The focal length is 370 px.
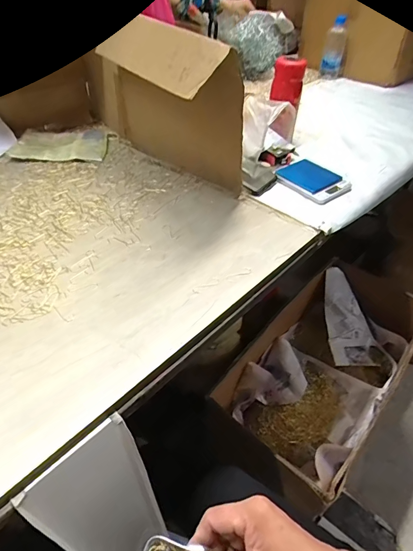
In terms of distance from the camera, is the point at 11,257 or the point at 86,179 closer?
the point at 11,257

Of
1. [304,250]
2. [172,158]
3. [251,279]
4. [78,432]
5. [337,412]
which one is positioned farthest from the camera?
[337,412]

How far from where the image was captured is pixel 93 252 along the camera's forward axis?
1.911ft

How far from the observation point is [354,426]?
3.005 ft

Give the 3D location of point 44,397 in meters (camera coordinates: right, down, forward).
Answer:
(-0.173, 0.131, 0.399)

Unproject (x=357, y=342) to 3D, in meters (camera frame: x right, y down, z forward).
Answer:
(0.410, 0.181, 1.008)

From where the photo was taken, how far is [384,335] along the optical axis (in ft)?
3.490

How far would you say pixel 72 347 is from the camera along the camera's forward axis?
1.474 feet

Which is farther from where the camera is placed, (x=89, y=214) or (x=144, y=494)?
(x=89, y=214)

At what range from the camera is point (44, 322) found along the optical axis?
479 millimetres

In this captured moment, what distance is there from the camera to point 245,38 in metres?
1.251

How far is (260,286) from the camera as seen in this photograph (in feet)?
1.770

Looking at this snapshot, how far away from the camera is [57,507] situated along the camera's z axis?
0.351 m

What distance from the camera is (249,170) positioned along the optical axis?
0.807 metres

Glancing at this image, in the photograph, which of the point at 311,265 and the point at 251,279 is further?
the point at 311,265

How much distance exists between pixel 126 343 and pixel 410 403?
1.203 m

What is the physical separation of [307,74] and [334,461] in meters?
1.305

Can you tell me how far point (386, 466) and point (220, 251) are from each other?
902mm

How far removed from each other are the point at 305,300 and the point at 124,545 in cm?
81.6

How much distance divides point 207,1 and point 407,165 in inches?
54.52

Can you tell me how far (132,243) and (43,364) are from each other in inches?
9.61

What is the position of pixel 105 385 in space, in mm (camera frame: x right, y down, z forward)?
(-112, 121, 411)

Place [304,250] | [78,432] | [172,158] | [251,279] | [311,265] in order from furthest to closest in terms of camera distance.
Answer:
[311,265] → [172,158] → [304,250] → [251,279] → [78,432]
